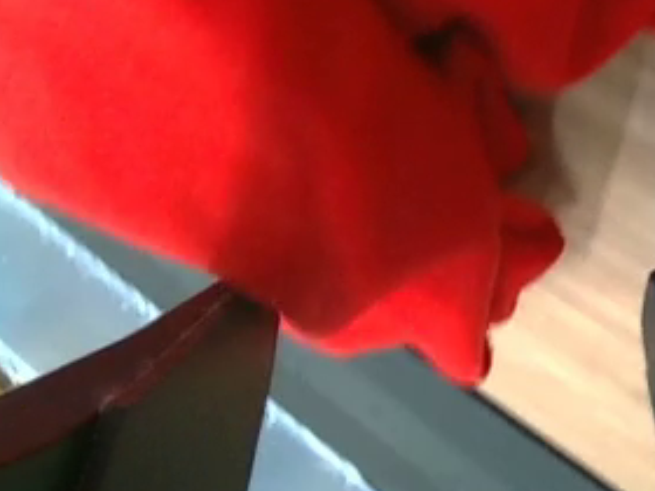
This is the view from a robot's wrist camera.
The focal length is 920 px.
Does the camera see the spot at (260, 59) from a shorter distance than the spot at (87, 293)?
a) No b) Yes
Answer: b) Yes
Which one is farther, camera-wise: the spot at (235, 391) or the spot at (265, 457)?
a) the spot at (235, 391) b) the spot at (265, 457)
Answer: b) the spot at (265, 457)
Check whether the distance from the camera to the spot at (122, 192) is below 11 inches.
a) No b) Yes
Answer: b) Yes
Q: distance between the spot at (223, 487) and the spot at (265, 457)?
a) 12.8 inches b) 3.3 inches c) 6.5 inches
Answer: a) 12.8 inches
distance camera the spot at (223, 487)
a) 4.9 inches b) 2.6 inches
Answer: a) 4.9 inches
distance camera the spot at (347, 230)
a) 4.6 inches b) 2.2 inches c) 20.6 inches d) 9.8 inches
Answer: a) 4.6 inches
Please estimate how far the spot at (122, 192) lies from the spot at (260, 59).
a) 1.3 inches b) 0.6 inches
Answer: a) 1.3 inches
